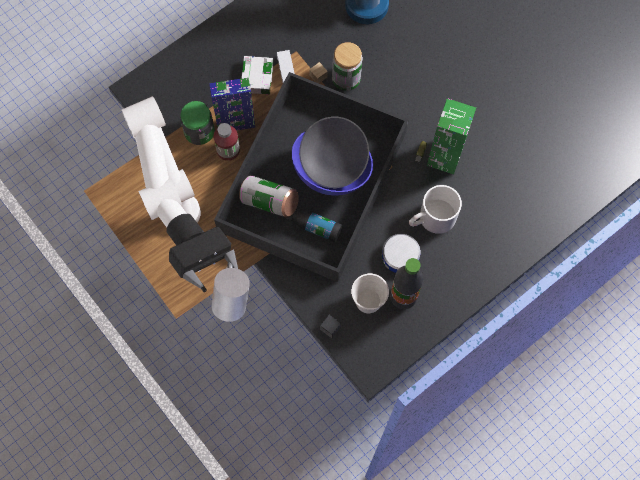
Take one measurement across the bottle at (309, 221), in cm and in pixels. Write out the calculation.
Real size ~ 11.3 cm
Opposite edges: (292, 214), (338, 233)
Size in pixels = sqrt((338 - 292)**2 + (233 - 214)**2) = 50 px
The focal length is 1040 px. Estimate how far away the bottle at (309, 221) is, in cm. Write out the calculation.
Distance = focal length * real size / size in pixels = 1040 * 11.3 / 50 = 235.0 cm
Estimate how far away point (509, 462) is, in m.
3.13
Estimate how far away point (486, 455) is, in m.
3.14
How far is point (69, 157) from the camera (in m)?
3.45
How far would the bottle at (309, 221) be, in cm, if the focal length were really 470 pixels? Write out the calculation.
Distance = focal length * real size / size in pixels = 470 * 11.3 / 50 = 106.2 cm
